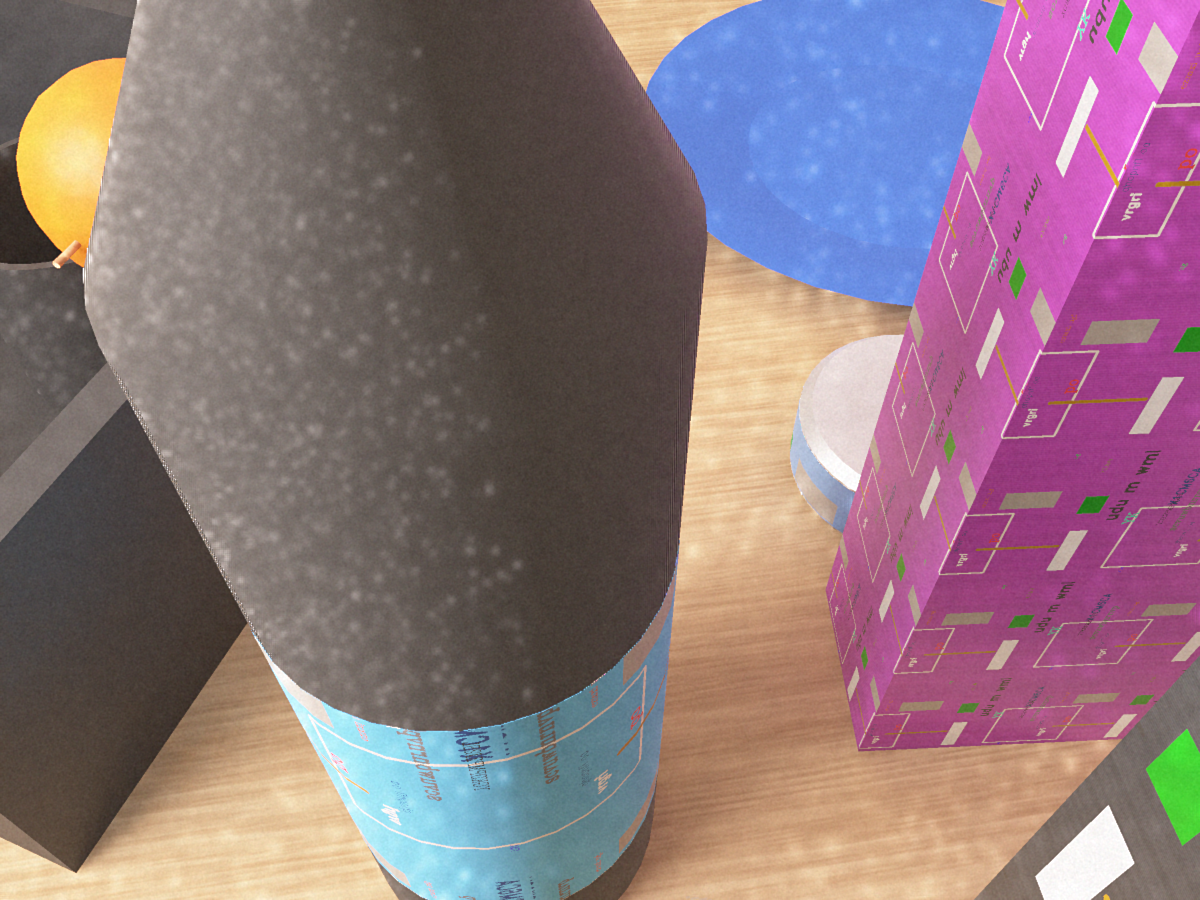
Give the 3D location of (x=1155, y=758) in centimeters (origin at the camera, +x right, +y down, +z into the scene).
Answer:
(10.1, 5.6, 19.6)

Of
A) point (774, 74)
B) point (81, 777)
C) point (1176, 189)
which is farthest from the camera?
point (774, 74)

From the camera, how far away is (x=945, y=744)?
0.345 m

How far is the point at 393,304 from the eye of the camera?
0.120 metres

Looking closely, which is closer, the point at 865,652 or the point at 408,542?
the point at 408,542

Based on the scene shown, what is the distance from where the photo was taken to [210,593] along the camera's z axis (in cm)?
34.9

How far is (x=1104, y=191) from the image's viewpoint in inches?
6.85

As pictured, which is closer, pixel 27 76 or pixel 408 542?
pixel 408 542

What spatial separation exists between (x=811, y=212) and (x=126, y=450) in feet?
1.092

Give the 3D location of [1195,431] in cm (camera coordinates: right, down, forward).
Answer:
(12.2, -0.4, 22.1)

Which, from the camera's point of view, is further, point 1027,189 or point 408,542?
point 1027,189

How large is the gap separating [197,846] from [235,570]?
0.205m

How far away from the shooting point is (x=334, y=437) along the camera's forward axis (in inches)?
4.98

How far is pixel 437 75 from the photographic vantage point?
11.2 centimetres

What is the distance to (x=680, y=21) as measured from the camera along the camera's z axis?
616 mm

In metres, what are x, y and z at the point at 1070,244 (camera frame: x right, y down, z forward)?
(0.082, -0.036, 0.186)

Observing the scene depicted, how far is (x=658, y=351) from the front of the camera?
140mm

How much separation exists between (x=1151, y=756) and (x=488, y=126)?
0.167 metres

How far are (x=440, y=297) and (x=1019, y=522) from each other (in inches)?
6.73

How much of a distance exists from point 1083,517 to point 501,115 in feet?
0.598

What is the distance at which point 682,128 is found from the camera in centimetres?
53.0

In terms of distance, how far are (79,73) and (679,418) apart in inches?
10.27

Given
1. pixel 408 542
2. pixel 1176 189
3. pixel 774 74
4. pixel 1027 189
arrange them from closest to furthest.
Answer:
pixel 408 542 < pixel 1176 189 < pixel 1027 189 < pixel 774 74
